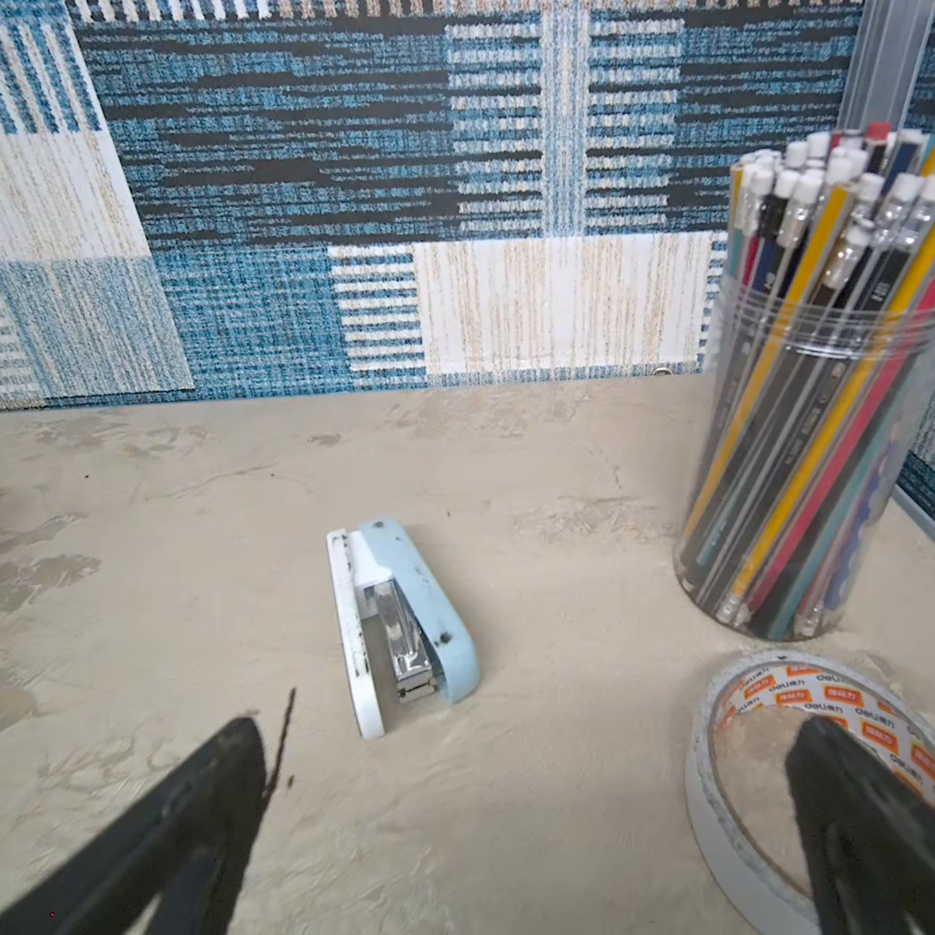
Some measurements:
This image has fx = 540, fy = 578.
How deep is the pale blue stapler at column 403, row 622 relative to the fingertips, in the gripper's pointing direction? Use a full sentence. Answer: The forward distance from the fingertips along the approach axis to the pale blue stapler at column 403, row 622 is 0.119 meters.
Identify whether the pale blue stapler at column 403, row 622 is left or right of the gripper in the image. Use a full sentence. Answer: To line up with the pale blue stapler at column 403, row 622, the gripper must shift left.
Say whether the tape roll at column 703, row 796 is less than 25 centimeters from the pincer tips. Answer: Yes.
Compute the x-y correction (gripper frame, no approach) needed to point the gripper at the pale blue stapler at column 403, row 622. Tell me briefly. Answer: The gripper should go 0.058 meters left and 0.084 meters down.
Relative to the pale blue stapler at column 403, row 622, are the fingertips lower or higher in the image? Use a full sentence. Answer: The fingertips are lower in the image.
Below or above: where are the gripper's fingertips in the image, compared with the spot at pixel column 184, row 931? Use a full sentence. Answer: In the image, the gripper's fingertips are above the spot at pixel column 184, row 931.
